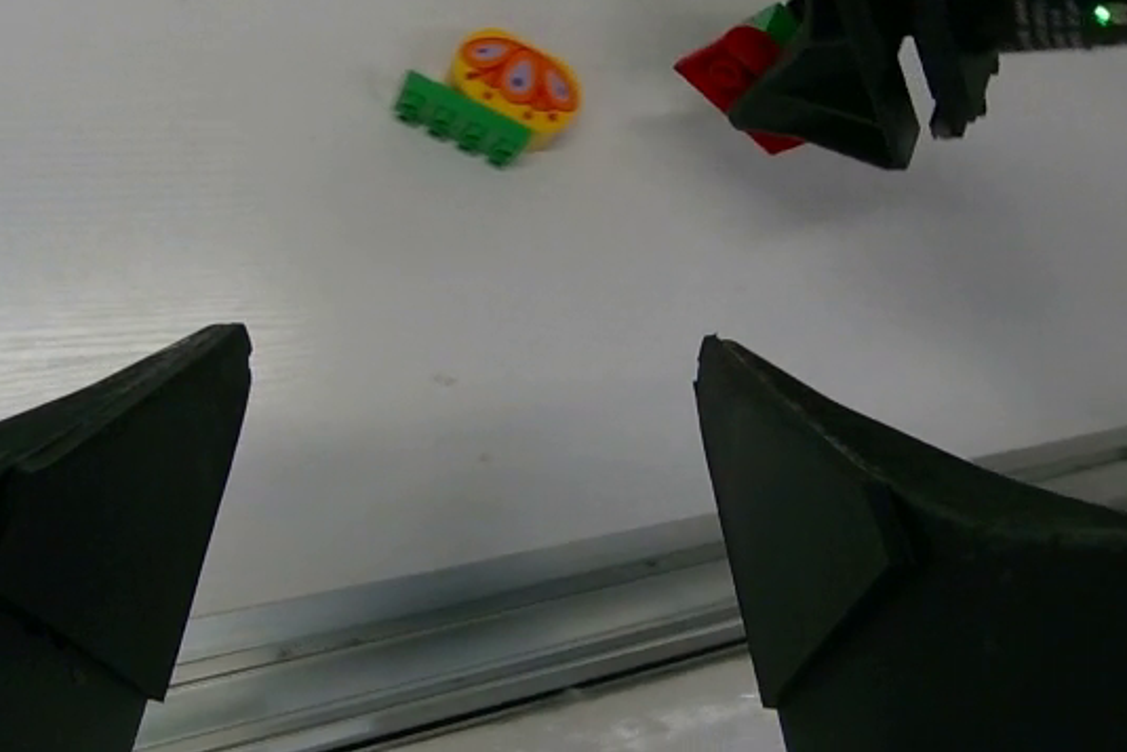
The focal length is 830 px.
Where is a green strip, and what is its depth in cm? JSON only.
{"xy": [456, 116], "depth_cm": 37.9}
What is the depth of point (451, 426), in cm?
37.9
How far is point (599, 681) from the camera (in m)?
0.38
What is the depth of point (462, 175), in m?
0.40
